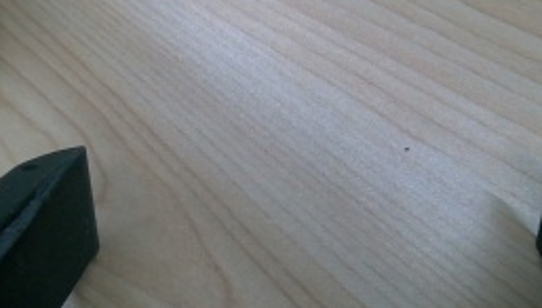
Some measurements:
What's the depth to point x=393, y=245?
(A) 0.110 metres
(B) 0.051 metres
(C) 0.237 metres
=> A
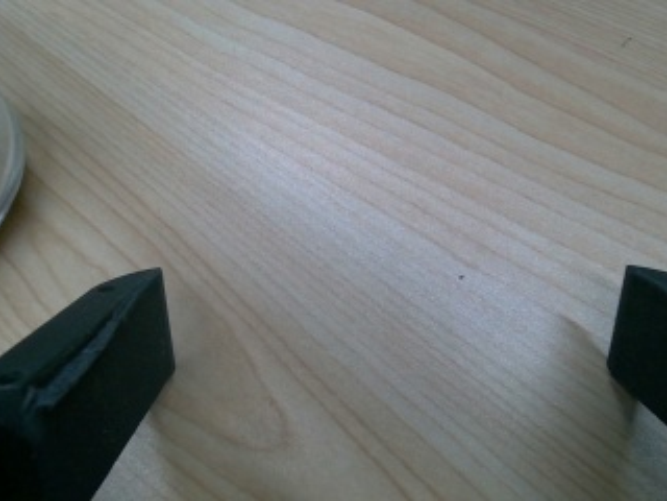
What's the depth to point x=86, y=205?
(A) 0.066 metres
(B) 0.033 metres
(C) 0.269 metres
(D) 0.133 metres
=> D
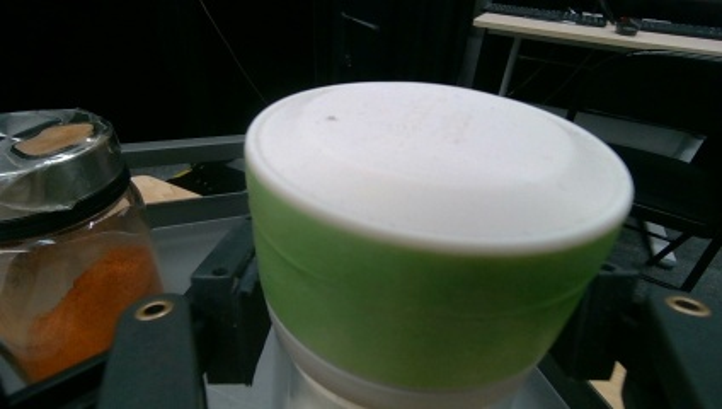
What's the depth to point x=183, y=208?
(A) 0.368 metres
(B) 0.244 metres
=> B
